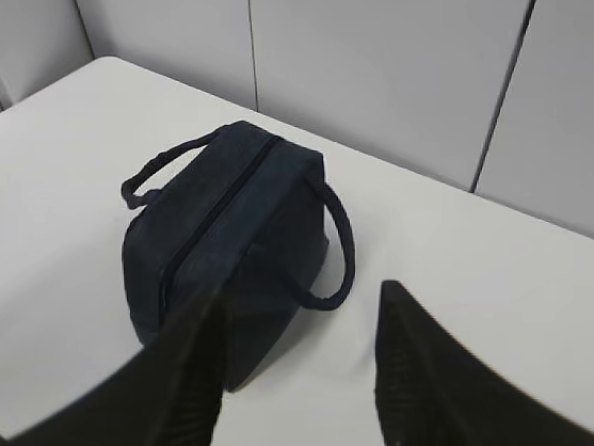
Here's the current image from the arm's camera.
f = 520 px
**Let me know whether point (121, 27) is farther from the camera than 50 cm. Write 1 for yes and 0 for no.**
1

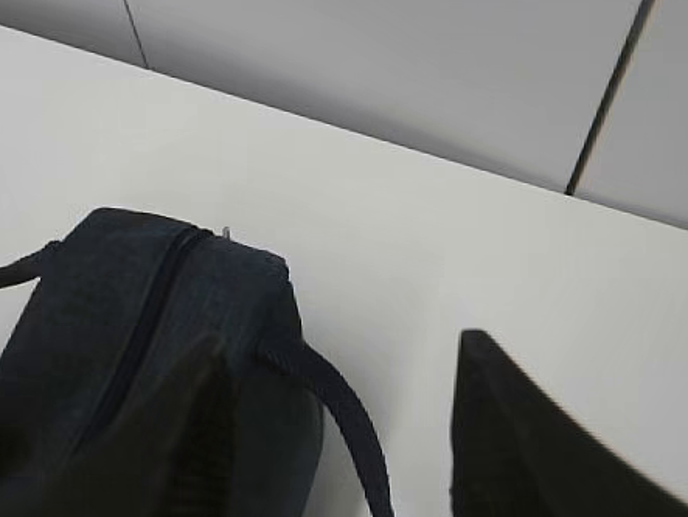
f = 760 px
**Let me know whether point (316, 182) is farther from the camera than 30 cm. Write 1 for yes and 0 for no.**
1

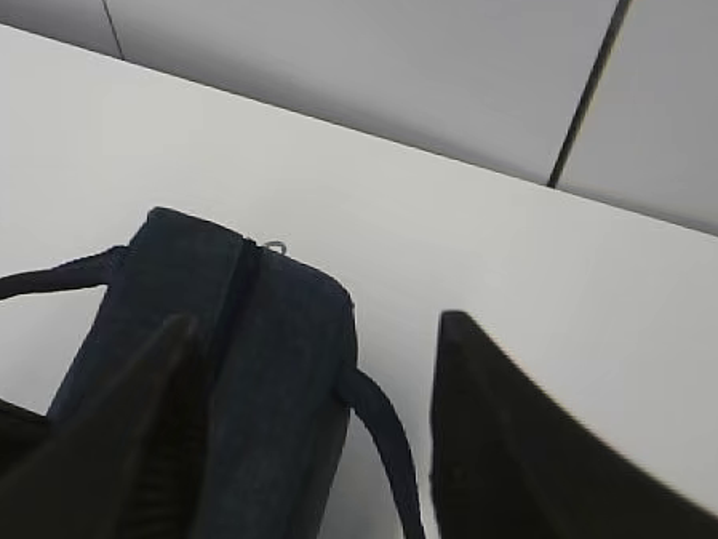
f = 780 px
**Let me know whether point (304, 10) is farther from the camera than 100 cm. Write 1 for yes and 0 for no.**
0

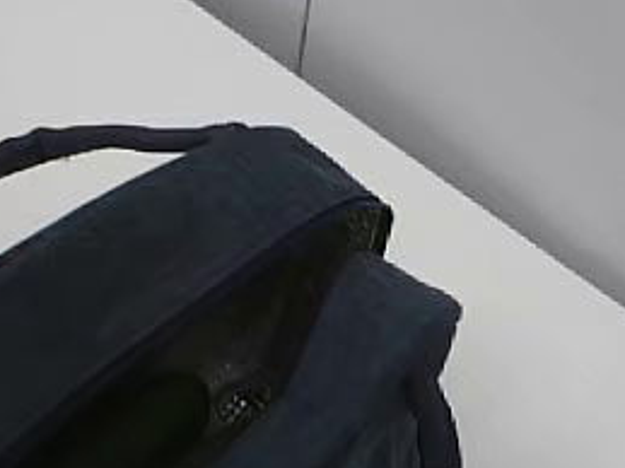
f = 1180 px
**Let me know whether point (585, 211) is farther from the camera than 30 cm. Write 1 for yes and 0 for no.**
1

